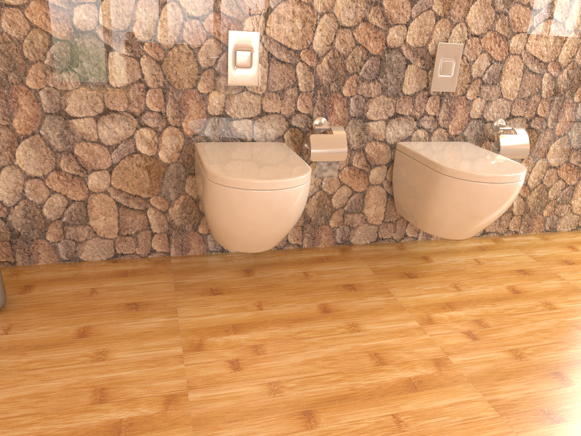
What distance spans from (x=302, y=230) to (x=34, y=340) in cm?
115

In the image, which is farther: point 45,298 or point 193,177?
point 193,177

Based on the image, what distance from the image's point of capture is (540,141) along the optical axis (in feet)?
8.01

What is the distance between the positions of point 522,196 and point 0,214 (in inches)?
92.6

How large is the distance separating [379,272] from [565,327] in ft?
2.37

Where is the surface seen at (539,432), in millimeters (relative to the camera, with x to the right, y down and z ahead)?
(671, 578, 1354)

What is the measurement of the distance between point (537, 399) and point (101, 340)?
134 cm

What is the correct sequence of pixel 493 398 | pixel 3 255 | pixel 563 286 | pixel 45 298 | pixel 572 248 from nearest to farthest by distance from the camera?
pixel 493 398 → pixel 45 298 → pixel 3 255 → pixel 563 286 → pixel 572 248

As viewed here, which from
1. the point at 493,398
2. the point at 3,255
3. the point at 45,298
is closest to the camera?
the point at 493,398

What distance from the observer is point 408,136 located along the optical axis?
224 centimetres

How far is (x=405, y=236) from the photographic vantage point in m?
2.44

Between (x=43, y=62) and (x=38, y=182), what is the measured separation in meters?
0.44

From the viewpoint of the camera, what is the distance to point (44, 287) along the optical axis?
6.16 feet

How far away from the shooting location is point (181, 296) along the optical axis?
1.88 meters

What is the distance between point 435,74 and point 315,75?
1.76 feet

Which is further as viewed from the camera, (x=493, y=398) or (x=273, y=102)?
(x=273, y=102)

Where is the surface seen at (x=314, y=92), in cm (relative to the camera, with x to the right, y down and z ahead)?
(10, -51, 204)

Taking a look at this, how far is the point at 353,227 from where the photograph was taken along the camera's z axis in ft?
7.67

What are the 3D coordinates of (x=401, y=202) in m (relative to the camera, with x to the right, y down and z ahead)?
(0.50, -0.07, 2.26)

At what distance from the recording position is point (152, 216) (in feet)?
6.75

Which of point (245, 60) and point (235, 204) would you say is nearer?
point (235, 204)

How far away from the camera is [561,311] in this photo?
1952mm

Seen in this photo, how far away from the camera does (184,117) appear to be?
1943mm
